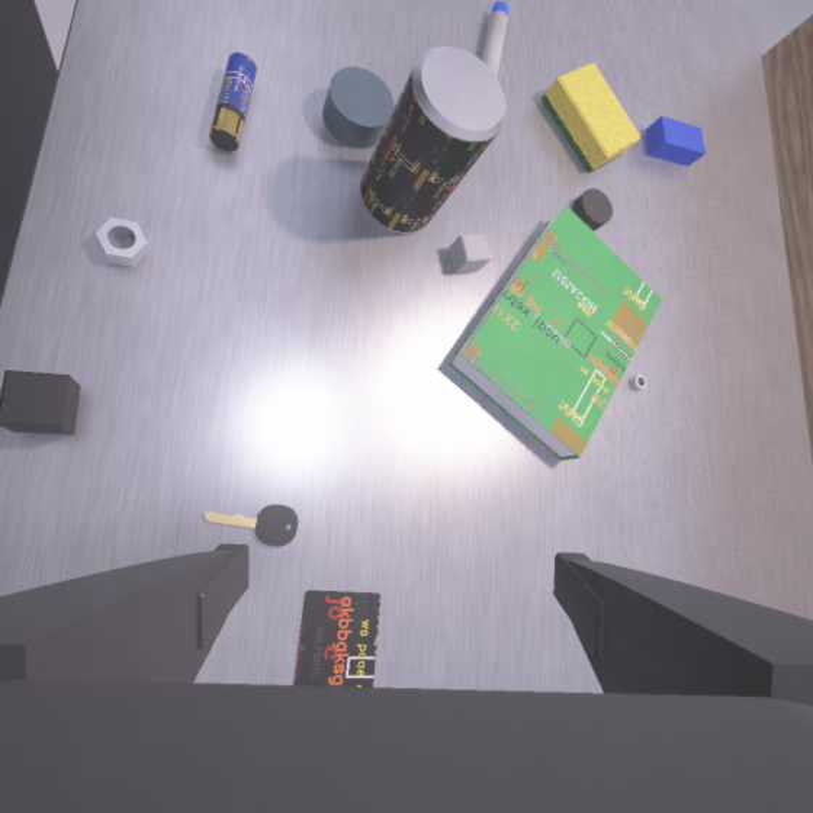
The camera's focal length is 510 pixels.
Specify the displacement of the fingertips to the nut near column 122, row 230, resolved along the gripper's left-right, up-down and forward-back axes. (Unit: centimetres) Roughly is fine.
Left: 19cm / up: 15cm / forward: 21cm
Looking at the image, does the block near column 469, row 253 sit to the right of the end effector?
Yes
In the wrist-mounted camera's picture, how far above or below the tool's aim does the battery appear, in centimetres? Roughly is fine.
Up: 25cm
